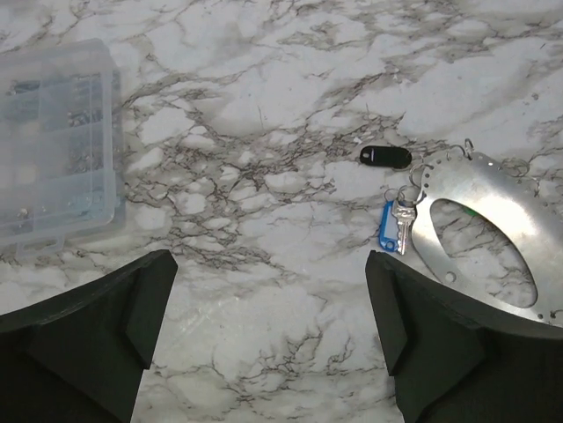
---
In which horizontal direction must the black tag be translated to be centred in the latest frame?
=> left
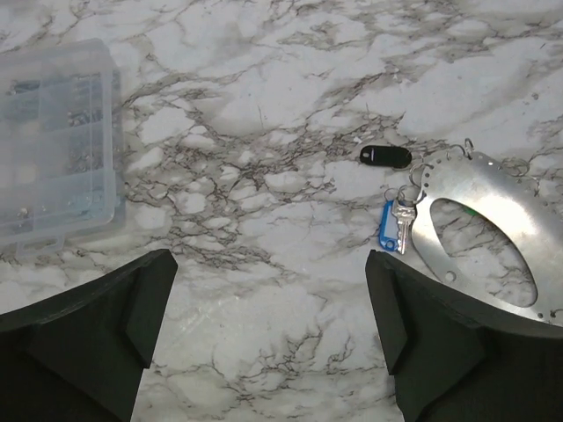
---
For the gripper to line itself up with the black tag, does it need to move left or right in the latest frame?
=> right
